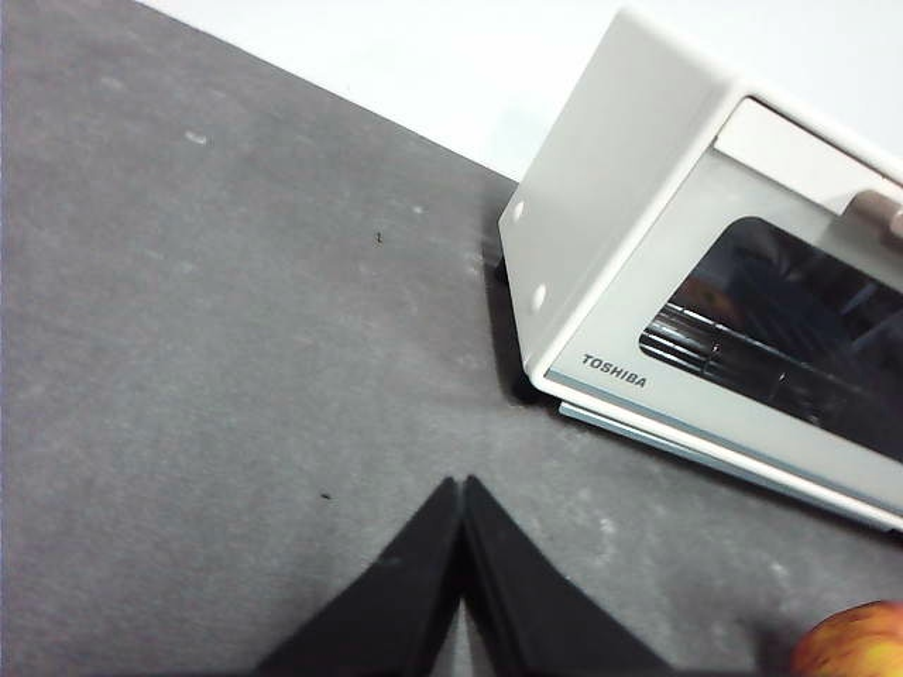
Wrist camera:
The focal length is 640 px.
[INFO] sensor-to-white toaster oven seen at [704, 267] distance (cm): 32.1
